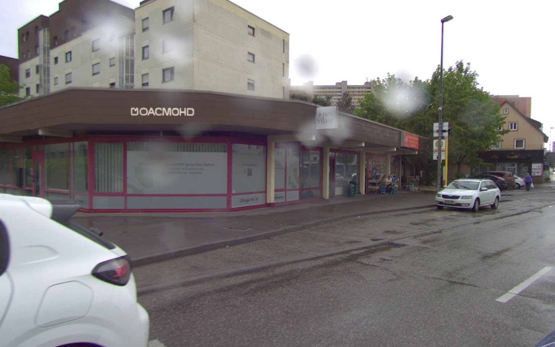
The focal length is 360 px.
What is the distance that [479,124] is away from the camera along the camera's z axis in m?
33.2

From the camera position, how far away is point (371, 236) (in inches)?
379

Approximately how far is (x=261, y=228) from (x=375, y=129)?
11.9 meters

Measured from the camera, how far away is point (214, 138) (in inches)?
520

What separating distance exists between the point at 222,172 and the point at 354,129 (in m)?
7.00

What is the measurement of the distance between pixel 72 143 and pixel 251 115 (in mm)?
6989

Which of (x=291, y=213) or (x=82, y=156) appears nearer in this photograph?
(x=291, y=213)

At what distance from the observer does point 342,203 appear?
16.3 metres

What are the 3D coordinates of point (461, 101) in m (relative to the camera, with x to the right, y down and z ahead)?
(16.07, -6.09, 32.80)

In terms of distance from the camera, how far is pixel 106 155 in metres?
12.7

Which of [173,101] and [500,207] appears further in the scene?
[500,207]

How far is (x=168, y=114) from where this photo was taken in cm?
1166

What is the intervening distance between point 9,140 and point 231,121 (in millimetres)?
11311

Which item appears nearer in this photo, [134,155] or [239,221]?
[239,221]

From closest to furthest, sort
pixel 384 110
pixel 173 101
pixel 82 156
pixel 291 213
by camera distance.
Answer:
pixel 173 101 < pixel 291 213 < pixel 82 156 < pixel 384 110

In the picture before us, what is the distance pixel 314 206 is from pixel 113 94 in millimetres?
8520

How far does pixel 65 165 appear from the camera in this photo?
13.9m

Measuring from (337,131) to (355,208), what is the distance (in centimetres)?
322

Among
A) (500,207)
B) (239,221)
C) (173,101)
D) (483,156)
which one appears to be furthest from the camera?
(483,156)

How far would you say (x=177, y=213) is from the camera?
40.3 ft

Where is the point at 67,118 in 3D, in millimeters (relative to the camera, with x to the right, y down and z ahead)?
(-6850, -1709, 11229)

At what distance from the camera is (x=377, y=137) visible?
19.6 m

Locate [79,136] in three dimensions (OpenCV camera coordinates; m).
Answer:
(-7.32, -1.33, 12.79)
